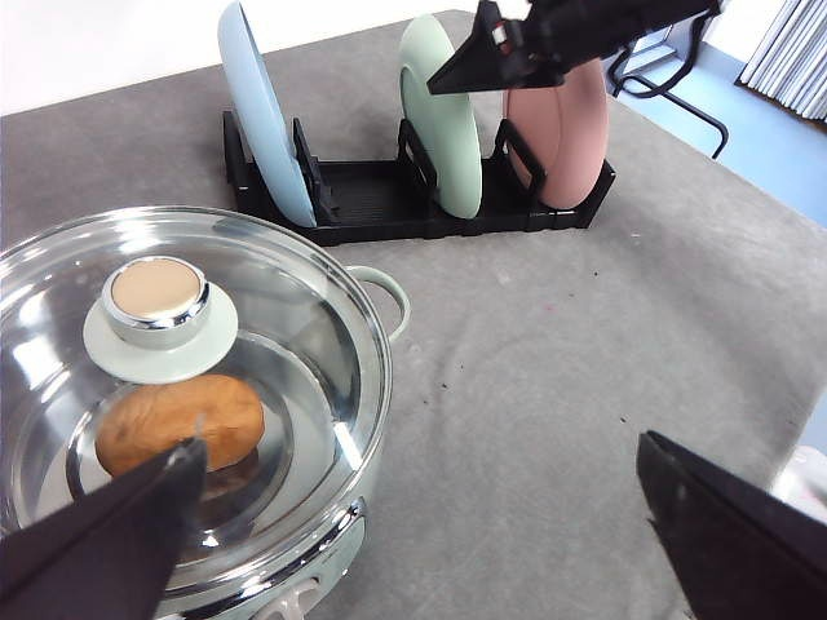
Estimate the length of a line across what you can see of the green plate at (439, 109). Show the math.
Real size: about 19.2 cm
Edges: (408, 24), (474, 217)
Size in the image = sqrt((474 - 408)^2 + (217 - 24)^2) = 204 px
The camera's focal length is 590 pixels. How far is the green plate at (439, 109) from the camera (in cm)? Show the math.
Distance from the camera = focal length * real size / size in the image = 590 * 19.2 / 204 = 55.5 cm
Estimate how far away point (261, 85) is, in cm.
45.9
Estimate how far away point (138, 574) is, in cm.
8.6
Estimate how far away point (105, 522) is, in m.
0.08
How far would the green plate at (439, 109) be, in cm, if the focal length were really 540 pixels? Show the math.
Distance from the camera = focal length * real size / size in the image = 540 * 19.2 / 204 = 50.8 cm
